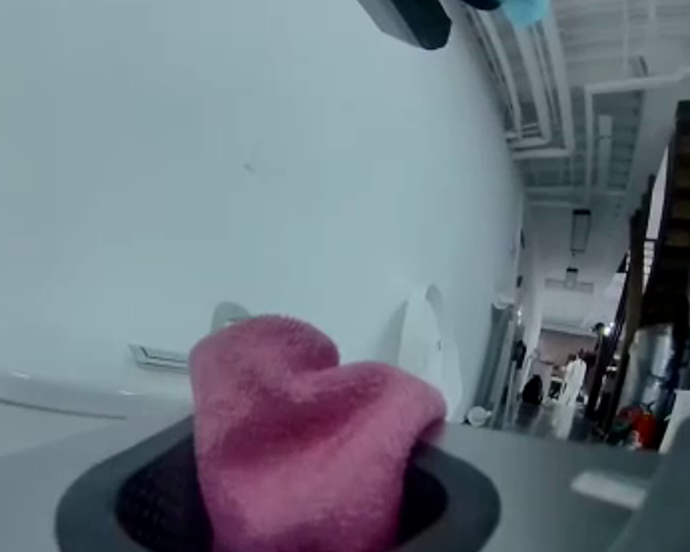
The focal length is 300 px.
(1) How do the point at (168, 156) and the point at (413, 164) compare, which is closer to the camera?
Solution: The point at (168, 156).
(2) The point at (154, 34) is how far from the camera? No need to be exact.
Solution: It's roughly 327 mm from the lens.
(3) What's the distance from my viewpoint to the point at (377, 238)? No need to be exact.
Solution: Its depth is about 854 mm.
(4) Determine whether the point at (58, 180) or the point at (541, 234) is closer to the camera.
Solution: Closer: the point at (58, 180)
